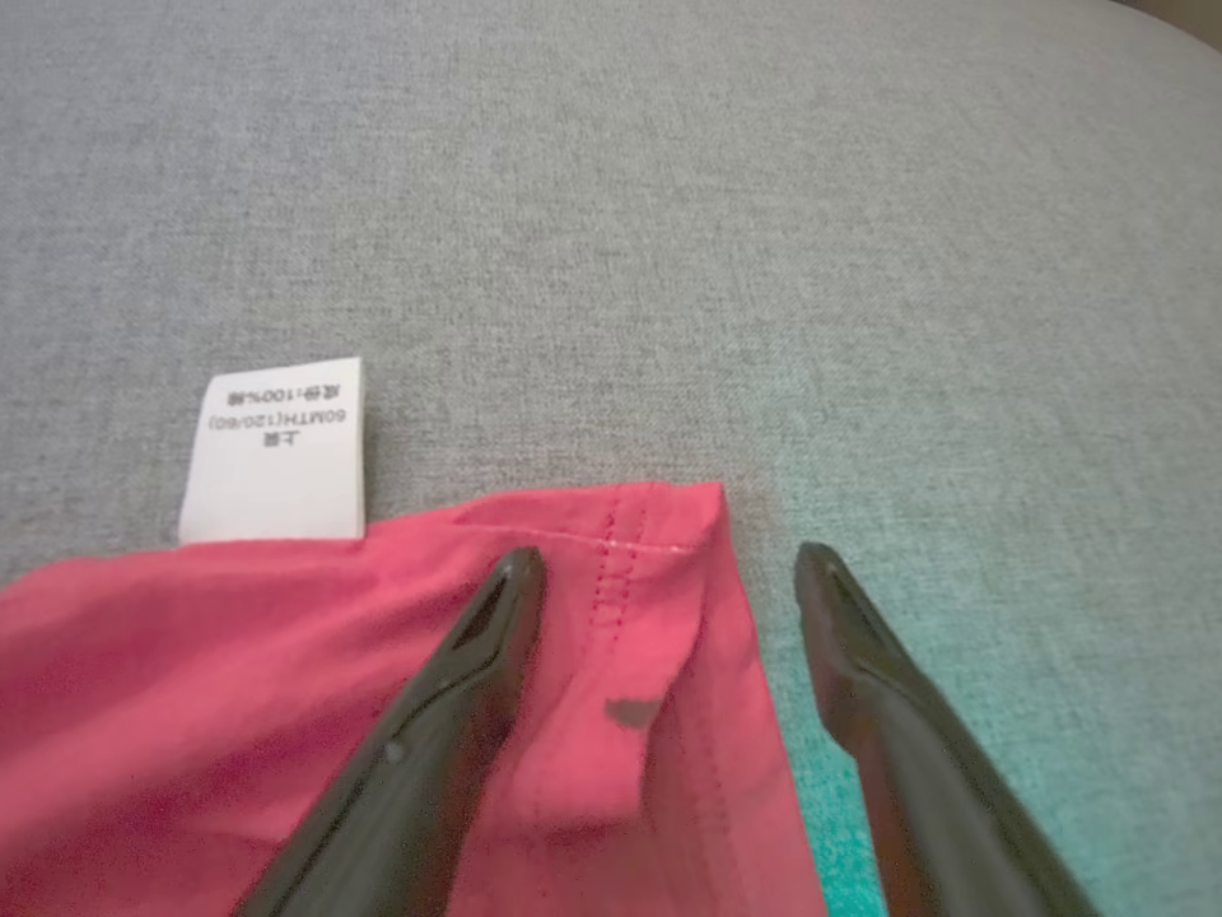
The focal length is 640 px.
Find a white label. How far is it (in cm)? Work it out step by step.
Pixel: (274, 482)
Edges: (193, 453), (360, 448)
Size in the image = √((360 − 193)² + (453 − 448)²) = 167 px
Real size ≈ 2.7 cm
Distance = focal length × real size ÷ size in the image = 640 × 2.7 ÷ 167 = 10.3 cm
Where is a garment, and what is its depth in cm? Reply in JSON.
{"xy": [98, 736], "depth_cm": 8.2}
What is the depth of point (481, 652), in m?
0.081
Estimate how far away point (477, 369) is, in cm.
11.9
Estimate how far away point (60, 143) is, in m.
0.136
